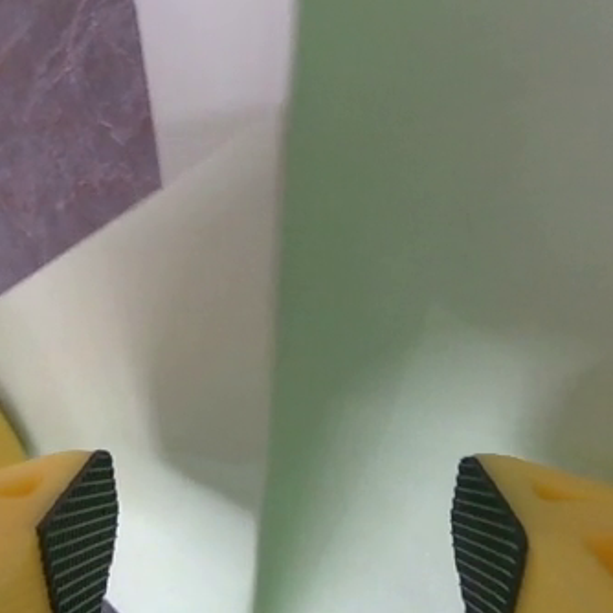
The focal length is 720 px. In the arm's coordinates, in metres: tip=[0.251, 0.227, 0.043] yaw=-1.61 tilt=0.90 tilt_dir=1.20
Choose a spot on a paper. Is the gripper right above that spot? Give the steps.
Paper: at (459, 147)
Going straight down, the gripper lands at: (427, 416)
Offset right in the picture ≈ 0.003 m
Offset up in the picture ≈ 0.042 m
Picture right, in the arm's axes = (cos(yaw), sin(yaw)) = (cos(-1.61), sin(-1.61)) = (-0.039, -0.999)
Picture up, in the arm's axes = (-sin(yaw), cos(yaw)) = (0.999, -0.039)
Move = offset right * picture right + offset up * picture up = 0.003 * (-0.039, -0.999) + 0.042 * (0.999, -0.039) = (0.042, -0.005) m
New position = tip + move = (0.251, 0.227) + (0.042, -0.005) = (0.293, 0.222) m
Distance to move = sqrt(0.042^2 + (-0.005)^2) = 0.042 m
Lined up (within 0.02 m)? 0.042 >= 0.02, so no
